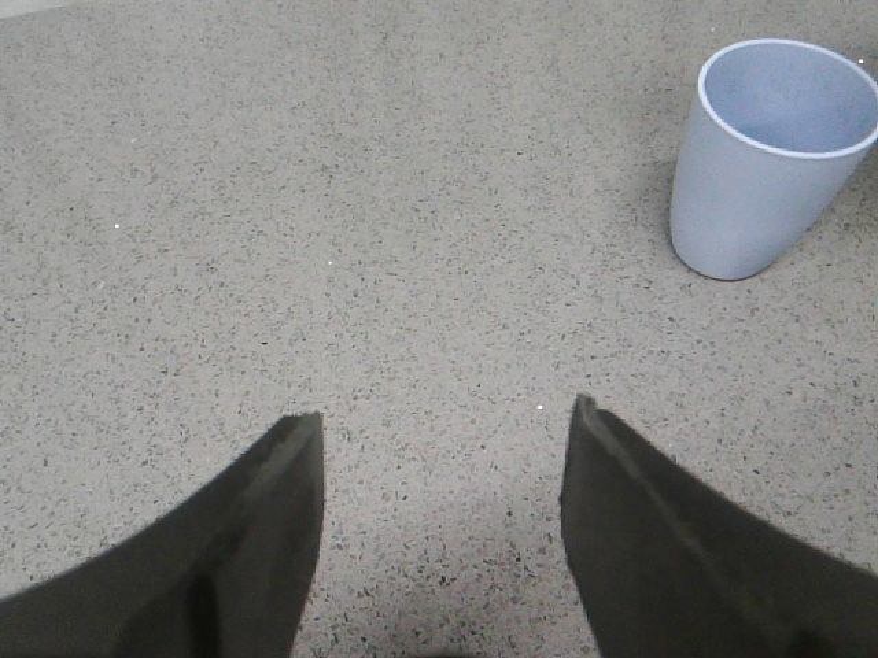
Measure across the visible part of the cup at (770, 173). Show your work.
Real size ≈ 11.5 cm
Opposite edges: (745, 276), (804, 42)
Size in pixels = √((804 − 745)² + (276 − 42)²) = 241 px
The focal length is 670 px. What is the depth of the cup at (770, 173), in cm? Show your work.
Depth = focal length × real size / size in pixels = 670 × 11.5 / 241 = 32.0 cm
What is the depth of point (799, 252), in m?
0.376
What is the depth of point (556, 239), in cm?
39.0
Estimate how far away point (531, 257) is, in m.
0.383
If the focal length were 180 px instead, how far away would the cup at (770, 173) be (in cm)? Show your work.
Depth = focal length × real size / size in pixels = 180 × 11.5 / 241 = 8.6 cm
